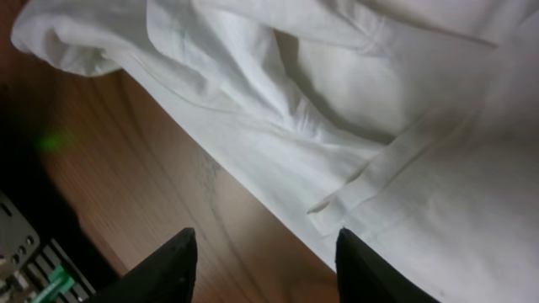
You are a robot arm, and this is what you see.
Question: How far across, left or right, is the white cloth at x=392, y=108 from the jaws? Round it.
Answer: 7 cm right.

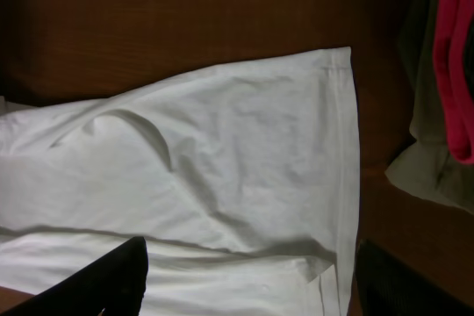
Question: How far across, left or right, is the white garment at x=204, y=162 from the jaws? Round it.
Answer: 6 cm left.

